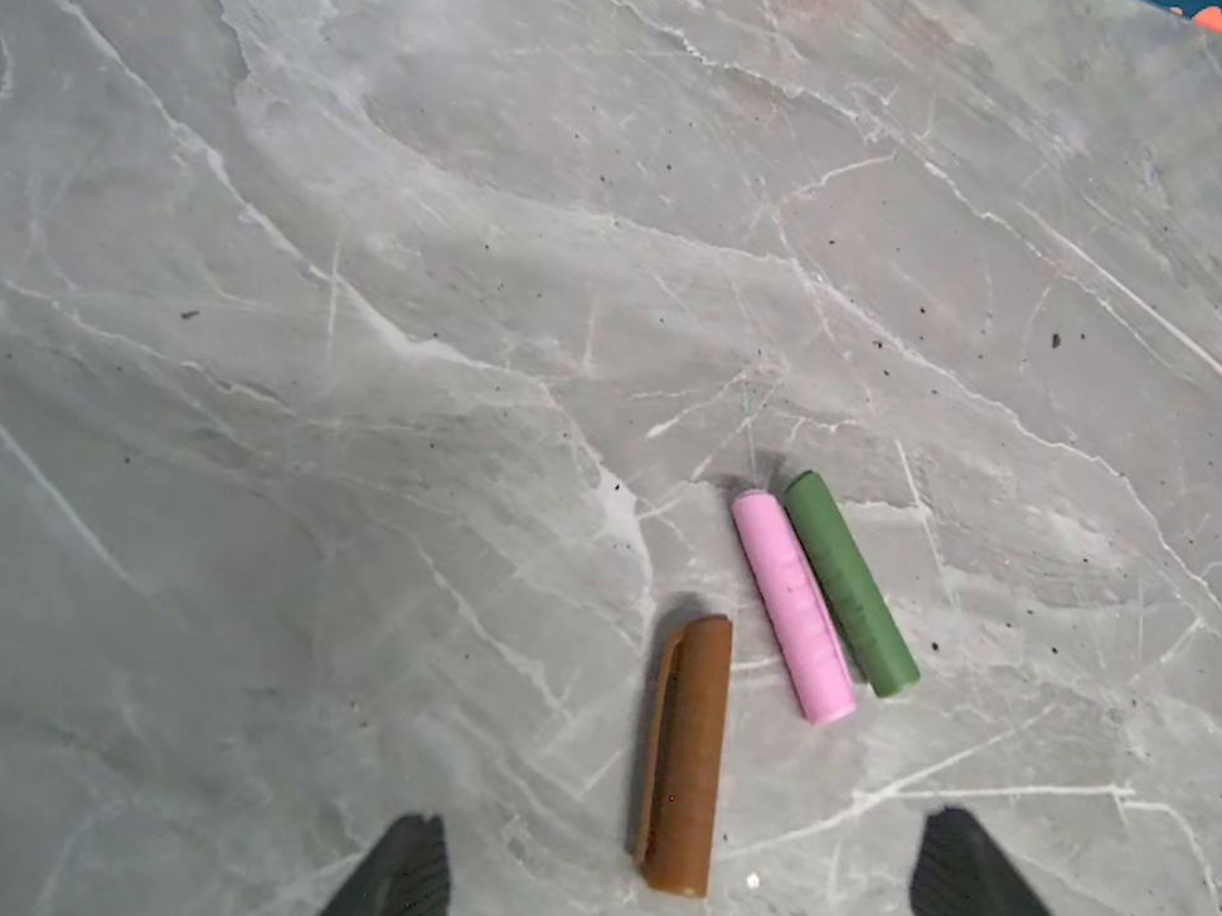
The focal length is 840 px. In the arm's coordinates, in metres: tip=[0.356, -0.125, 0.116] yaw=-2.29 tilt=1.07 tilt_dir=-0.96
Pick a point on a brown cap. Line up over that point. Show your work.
Brown cap: pixel (693, 681)
Where the gripper would land: (482, 902)
Gap right in the image ≈ 0.042 m
Gap up in the image ≈ 0.042 m
Image right, in the arm's axes = (cos(yaw), sin(yaw)) = (cos(-2.29), sin(-2.29)) = (-0.659, -0.752)
Image up, in the arm's axes = (-sin(yaw), cos(yaw)) = (0.752, -0.659)
Move = gap right · image right + gap up · image up = 0.042 · (-0.659, -0.752) + 0.042 · (0.752, -0.659) = (0.004, -0.059) m
New position = tip + move = (0.356, -0.125) + (0.004, -0.059) = (0.360, -0.184) m
Distance to move = √(0.004² + (-0.059)²) = 0.059 m
Already lined up (within 0.02 m)? 0.059 ≥ 0.02, so no
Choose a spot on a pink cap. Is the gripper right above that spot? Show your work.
Pink cap: pixel (785, 581)
Where the gripper would land: (482, 902)
Gap right in the image ≈ 0.068 m
Gap up in the image ≈ 0.067 m
Image right, in the arm's axes = (cos(yaw), sin(yaw)) = (cos(-2.29), sin(-2.29)) = (-0.659, -0.752)
Image up, in the arm's axes = (-sin(yaw), cos(yaw)) = (0.752, -0.659)
Move = gap right · image right + gap up · image up = 0.068 · (-0.659, -0.752) + 0.067 · (0.752, -0.659) = (0.006, -0.095) m
New position = tip + move = (0.356, -0.125) + (0.006, -0.095) = (0.362, -0.220) m
Distance to move = √(0.006² + (-0.095)²) = 0.095 m
Lined up (within 0.02 m)? 0.095 ≥ 0.02, so no
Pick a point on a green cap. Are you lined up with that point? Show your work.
Green cap: pixel (869, 634)
Where the gripper would land: (482, 902)
Gap right in the image ≈ 0.090 m
Gap up in the image ≈ 0.056 m
Image right, in the arm's axes = (cos(yaw), sin(yaw)) = (cos(-2.29), sin(-2.29)) = (-0.659, -0.752)
Image up, in the arm's axes = (-sin(yaw), cos(yaw)) = (0.752, -0.659)
Move = gap right · image right + gap up · image up = 0.090 · (-0.659, -0.752) + 0.056 · (0.752, -0.659) = (-0.017, -0.105) m
New position = tip + move = (0.356, -0.125) + (-0.017, -0.105) = (0.339, -0.230) m
Distance to move = √((-0.017)² + (-0.105)²) = 0.106 m
Lined up (within 0.02 m)? 0.106 ≥ 0.02, so no
